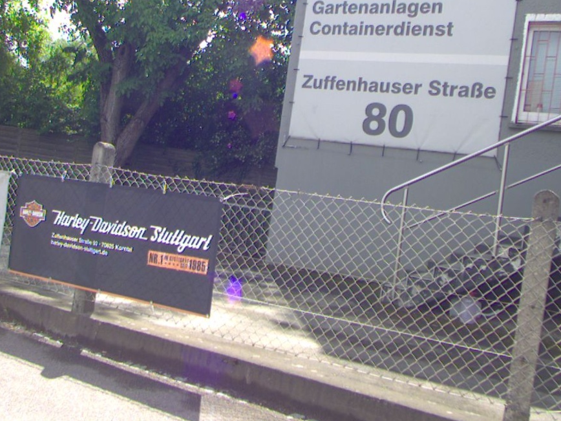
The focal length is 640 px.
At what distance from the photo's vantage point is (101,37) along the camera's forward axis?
16.5 metres

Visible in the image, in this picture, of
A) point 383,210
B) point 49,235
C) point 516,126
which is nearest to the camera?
point 49,235

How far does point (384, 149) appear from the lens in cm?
925

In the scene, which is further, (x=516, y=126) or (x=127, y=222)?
(x=516, y=126)

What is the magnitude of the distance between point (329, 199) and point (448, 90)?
221cm

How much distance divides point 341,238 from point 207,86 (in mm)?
10000

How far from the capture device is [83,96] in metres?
19.2

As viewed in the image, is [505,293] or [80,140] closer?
[505,293]

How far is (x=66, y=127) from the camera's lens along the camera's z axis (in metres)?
17.1

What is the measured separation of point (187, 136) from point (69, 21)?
5.50 metres

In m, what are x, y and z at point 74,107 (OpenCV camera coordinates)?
(-6.54, -3.13, 19.54)

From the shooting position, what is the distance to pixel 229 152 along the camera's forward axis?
16735 mm

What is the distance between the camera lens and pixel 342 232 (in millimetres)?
9482

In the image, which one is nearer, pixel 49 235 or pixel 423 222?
pixel 49 235

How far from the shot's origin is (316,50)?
972cm

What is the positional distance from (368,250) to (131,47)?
9413 mm

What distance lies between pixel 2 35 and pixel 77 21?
24.7 ft

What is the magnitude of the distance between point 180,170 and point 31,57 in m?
9.27

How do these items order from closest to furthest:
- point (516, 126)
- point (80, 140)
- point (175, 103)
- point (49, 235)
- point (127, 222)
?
point (127, 222) → point (49, 235) → point (516, 126) → point (80, 140) → point (175, 103)

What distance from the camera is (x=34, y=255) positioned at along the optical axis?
4.97 m

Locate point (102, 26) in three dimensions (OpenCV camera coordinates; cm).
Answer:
(-470, -465, 1628)

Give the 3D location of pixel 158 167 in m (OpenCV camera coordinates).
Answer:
(-3.39, -1.14, 17.27)

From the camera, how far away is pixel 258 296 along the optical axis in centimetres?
733
